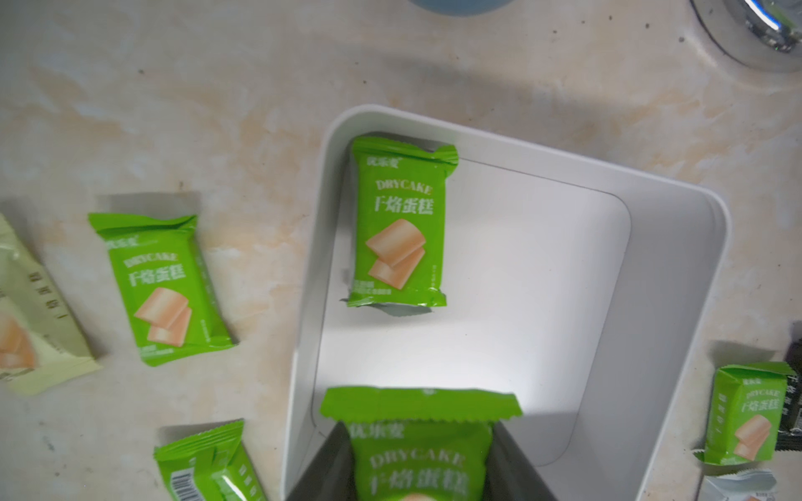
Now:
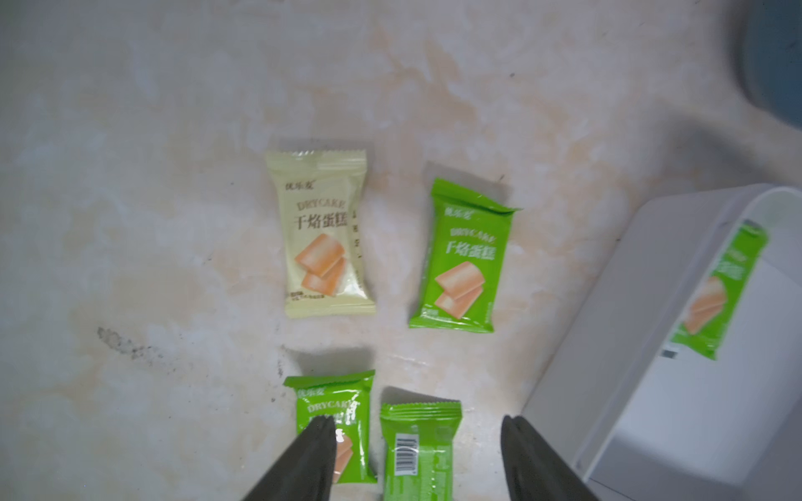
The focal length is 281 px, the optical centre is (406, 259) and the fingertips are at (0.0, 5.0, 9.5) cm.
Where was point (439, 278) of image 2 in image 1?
[138, 313]
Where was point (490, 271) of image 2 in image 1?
[188, 289]
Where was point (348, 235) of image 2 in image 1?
[20, 304]
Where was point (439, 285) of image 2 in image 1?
[143, 320]
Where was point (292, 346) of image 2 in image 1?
[50, 419]
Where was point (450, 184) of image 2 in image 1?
[106, 216]
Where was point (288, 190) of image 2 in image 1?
out of view
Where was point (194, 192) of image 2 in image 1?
out of view
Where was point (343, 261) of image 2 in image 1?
[25, 333]
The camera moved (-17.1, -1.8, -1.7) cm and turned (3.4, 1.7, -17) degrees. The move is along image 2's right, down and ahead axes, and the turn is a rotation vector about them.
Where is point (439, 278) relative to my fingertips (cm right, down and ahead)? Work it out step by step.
In image 1: (138, 313)
Lens distortion: small
With the camera's turn undone = (138, 313) rotated by (-3.4, -1.7, 17) degrees = (114, 247)
Parallax in x = 114 - 439 = -325 px
Pixels from centre = 114 - 406 = -292 px
Depth = (focal length * move right - pixels from centre * move ahead) / parallax = (281 * (-17.1) - (-292) * (-1.7)) / (-325) = (-4805.1 - 496.4) / (-325) = -5301.5 / (-325) = 16.3 cm
Right of the camera = (x - centre x) * depth / focal length = (439 - 406) * 16.3 / 281 = 1.9 cm
Down from the camera = (y - centre y) * depth / focal length = (278 - 259) * 16.3 / 281 = 1.1 cm
Offset = (right, down, depth) - fingertips = (1.9, 1.1, 16.3) - (0.0, 5.0, 9.5) = (1.9, -3.9, 6.8) cm
Is that point where the fingertips would close? no
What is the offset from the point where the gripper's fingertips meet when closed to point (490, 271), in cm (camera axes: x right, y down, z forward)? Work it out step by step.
In image 1: (188, 289)
Lens distortion: small
With the camera's turn undone = (188, 289) rotated by (-3.4, -1.7, 17) degrees = (172, 238)
Parallax in x = 172 - 490 = -318 px
Pixels from centre = 172 - 406 = -234 px
Depth = (focal length * move right - pixels from centre * move ahead) / parallax = (281 * (-17.1) - (-234) * (-1.7)) / (-318) = (-4805.1 - 397.8) / (-318) = -5202.9 / (-318) = 16.4 cm
Right of the camera = (x - centre x) * depth / focal length = (490 - 406) * 16.4 / 281 = 4.9 cm
Down from the camera = (y - centre y) * depth / focal length = (271 - 259) * 16.4 / 281 = 0.7 cm
Offset = (right, down, depth) - fingertips = (4.9, 0.7, 16.4) - (0.0, 5.0, 9.5) = (4.9, -4.3, 6.9) cm
Is that point where the fingertips would close? no
